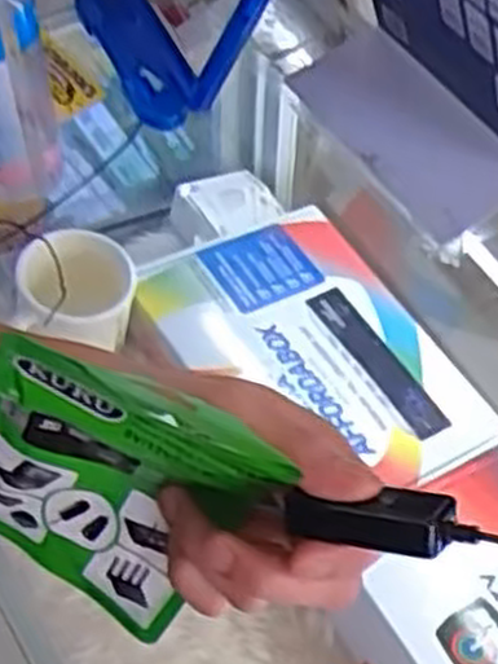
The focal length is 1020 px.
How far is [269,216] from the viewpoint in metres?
0.854

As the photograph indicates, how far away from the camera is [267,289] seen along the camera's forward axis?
2.604 ft

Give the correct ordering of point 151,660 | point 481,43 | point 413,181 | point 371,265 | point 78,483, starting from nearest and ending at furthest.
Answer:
1. point 78,483
2. point 481,43
3. point 413,181
4. point 151,660
5. point 371,265

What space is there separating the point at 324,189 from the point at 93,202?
20.0cm

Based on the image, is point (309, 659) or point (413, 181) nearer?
point (413, 181)

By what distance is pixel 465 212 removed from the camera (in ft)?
1.817

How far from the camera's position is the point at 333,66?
2.086 ft

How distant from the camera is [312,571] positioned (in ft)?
1.076

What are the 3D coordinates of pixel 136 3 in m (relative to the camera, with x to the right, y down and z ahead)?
(-0.065, -0.191, 0.614)

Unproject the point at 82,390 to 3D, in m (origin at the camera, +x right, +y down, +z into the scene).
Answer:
(-0.055, 0.020, 0.339)

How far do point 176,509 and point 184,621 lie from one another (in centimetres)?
31.7

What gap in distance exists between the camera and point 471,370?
0.750 m

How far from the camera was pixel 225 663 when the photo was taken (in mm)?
640

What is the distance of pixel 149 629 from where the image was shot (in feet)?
1.318

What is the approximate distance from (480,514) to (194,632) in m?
0.204

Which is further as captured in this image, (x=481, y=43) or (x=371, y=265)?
(x=371, y=265)

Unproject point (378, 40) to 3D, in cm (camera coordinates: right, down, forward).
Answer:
(8.0, -17.9, 63.9)

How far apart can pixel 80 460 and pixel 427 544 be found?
133 mm

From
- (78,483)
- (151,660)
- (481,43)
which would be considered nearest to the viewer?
(78,483)

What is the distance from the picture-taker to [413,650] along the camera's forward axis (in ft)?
1.980

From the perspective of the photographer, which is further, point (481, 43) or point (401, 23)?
point (401, 23)

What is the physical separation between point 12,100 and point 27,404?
20.6 centimetres

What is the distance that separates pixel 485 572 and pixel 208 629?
18.2 centimetres
